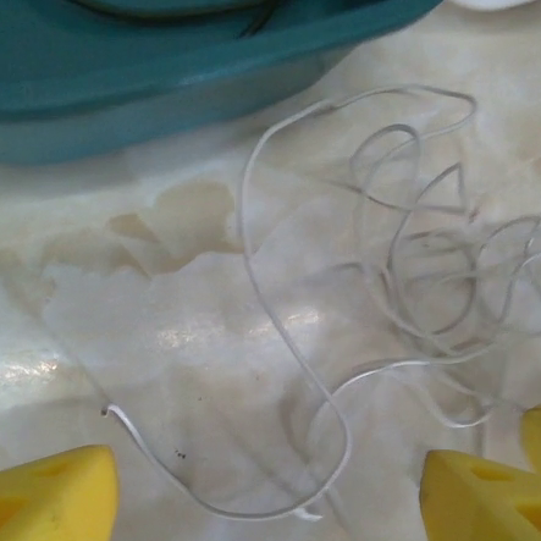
| alignment offset from the tool axis to the teal plastic tub @ <55, 82> | Left by 4 cm, up by 7 cm. |
| the teal plastic tub @ <55, 82> z distance from camera | 8 cm. |
